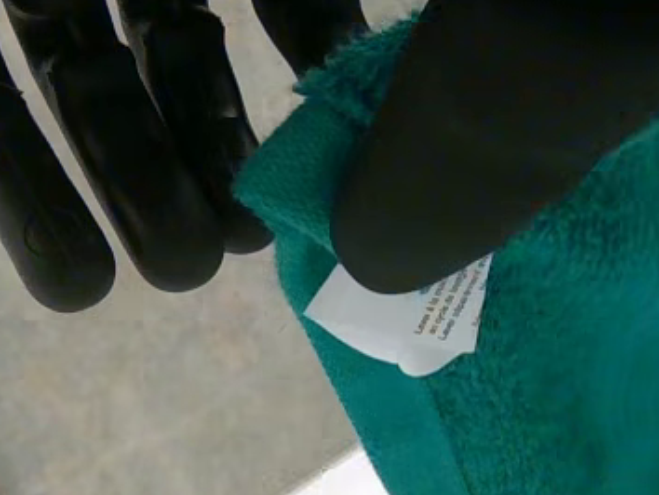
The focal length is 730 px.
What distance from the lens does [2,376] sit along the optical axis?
63.2cm

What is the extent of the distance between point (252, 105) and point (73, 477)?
381 mm

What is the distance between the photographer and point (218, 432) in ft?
2.224

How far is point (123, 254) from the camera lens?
0.643 m

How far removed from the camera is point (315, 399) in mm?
694

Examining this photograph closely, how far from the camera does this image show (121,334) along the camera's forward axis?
0.651 meters

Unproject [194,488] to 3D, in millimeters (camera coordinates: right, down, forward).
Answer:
(-129, 231, 678)

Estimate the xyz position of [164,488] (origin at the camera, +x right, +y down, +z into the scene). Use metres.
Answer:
(-0.157, 0.230, 0.672)

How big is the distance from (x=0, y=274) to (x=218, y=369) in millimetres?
214

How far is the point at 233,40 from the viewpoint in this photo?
649 millimetres

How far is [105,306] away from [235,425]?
16.6 centimetres

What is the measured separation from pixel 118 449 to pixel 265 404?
144 mm

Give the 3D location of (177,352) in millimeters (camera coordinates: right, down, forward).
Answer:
(-141, 97, 663)

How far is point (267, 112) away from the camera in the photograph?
0.661 metres

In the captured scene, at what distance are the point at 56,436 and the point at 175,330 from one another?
14.9cm

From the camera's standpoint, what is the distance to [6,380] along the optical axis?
63.3 cm

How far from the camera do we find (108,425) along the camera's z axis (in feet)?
2.151
